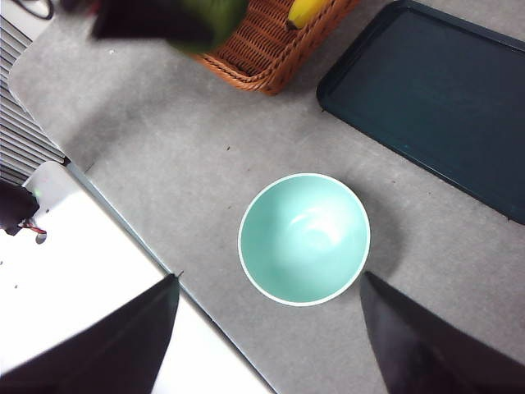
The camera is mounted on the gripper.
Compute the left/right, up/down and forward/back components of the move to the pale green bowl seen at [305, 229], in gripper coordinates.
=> 3.8 cm to the right; 9.9 cm down; 24.1 cm forward
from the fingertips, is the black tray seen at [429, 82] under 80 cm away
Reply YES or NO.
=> YES
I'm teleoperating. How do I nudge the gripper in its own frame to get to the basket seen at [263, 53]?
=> 0.7 cm to the left; 7.0 cm up; 40.7 cm forward
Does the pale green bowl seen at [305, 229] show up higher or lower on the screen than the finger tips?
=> higher
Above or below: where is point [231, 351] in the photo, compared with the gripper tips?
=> below
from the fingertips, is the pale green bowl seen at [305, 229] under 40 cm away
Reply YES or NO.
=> YES
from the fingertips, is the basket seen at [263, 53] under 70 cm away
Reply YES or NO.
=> YES
